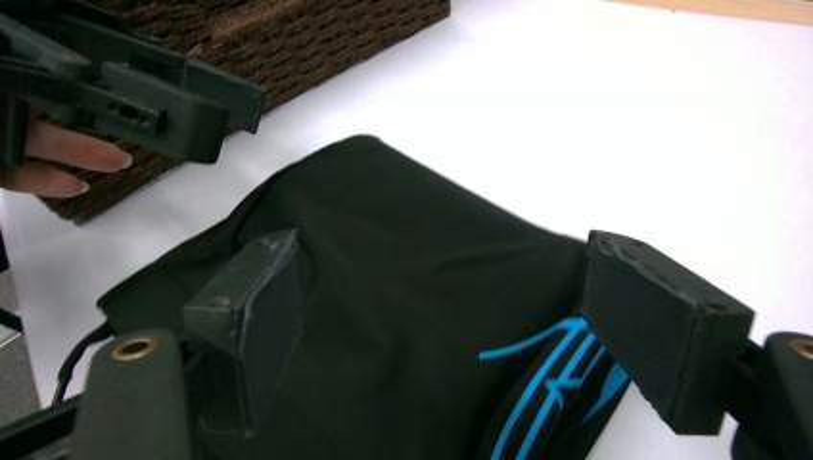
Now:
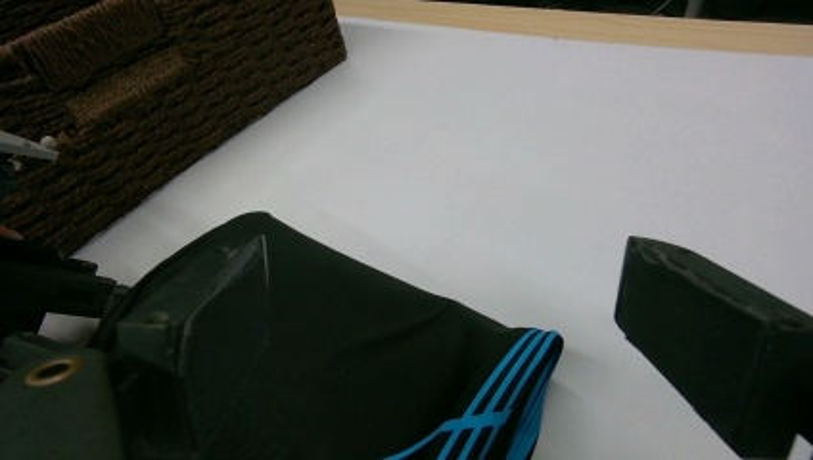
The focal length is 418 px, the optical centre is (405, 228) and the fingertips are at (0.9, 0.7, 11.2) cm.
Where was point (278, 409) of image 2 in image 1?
[388, 301]
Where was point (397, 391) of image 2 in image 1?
[501, 300]
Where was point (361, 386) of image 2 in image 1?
[466, 291]
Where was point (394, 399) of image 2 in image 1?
[497, 306]
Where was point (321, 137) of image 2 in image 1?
[422, 83]
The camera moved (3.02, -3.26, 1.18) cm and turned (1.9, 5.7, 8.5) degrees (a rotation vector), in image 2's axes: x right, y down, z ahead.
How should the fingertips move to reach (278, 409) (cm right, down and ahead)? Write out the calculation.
Same point in image 1: (388, 301)
Lens distortion: small
With the camera's turn undone = (388, 301) rotated by (-1.9, -5.7, -8.5) degrees = (358, 321)
Disparity in y = 321 - 409 = -88 px
Pixels from centre = 321 - 228 = 93 px
Depth = (focal length × move down - pixels from centre × move ahead) / disparity = (418 × (-3.26) - 93 × 1.18) / (-88) = (-1362.68 - 109.74) / (-88) = -1472.42 / (-88) = 16.7 cm
Right of the camera = (x - centre x) × depth / focal length = (278 - 405) × 16.7 / 418 = -5.1 cm
Down from the camera = (y - centre y) × depth / focal length = (409 - 228) × 16.7 / 418 = 7.2 cm
Offset = (right, down, depth) - fingertips = (-5.1, 7.2, 16.7) - (0.9, 0.7, 11.2) = (-6.0, 6.5, 5.5) cm
If I closed now, would that point be between the fingertips? no
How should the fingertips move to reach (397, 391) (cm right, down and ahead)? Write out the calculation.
Same point in image 1: (501, 300)
Lens distortion: small
With the camera's turn undone = (501, 300) rotated by (-1.9, -5.7, -8.5) degrees = (469, 301)
Disparity in y = 301 - 391 = -90 px
Pixels from centre = 301 - 228 = 73 px
Depth = (focal length × move down - pixels from centre × move ahead) / disparity = (418 × (-3.26) - 73 × 1.18) / (-90) = (-1362.68 - 86.14) / (-90) = -1448.82 / (-90) = 16.1 cm
Right of the camera = (x - centre x) × depth / focal length = (397 - 405) × 16.1 / 418 = -0.3 cm
Down from the camera = (y - centre y) × depth / focal length = (391 - 228) × 16.1 / 418 = 6.3 cm
Offset = (right, down, depth) - fingertips = (-0.3, 6.3, 16.1) - (0.9, 0.7, 11.2) = (-1.2, 5.6, 4.9) cm
If I closed now, would that point be between the fingertips? no
